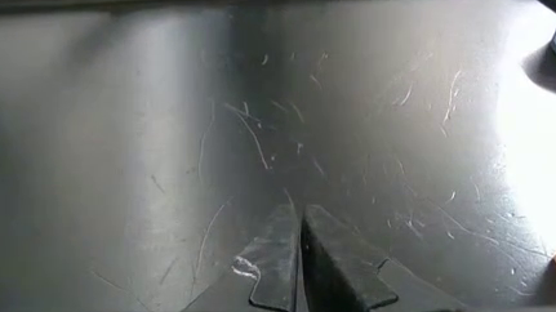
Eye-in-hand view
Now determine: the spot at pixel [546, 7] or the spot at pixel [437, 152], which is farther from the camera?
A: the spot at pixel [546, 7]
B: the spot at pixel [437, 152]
A: the spot at pixel [546, 7]
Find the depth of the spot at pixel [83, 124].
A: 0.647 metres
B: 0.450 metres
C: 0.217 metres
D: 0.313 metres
D: 0.313 metres
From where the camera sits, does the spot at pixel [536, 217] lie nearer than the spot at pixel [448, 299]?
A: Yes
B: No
B: No
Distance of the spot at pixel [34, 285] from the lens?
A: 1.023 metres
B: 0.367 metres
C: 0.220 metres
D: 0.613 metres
C: 0.220 metres
